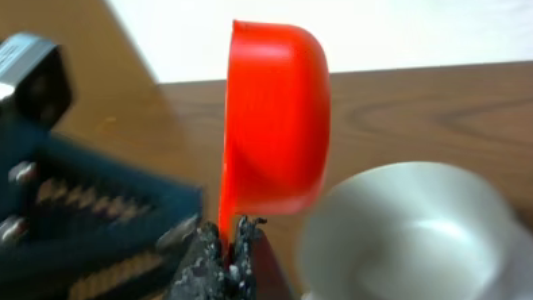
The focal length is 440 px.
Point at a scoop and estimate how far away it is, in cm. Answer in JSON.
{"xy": [275, 122], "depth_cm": 9.2}
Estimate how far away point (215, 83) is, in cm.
87.0
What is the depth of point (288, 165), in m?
0.09
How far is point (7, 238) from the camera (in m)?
0.13
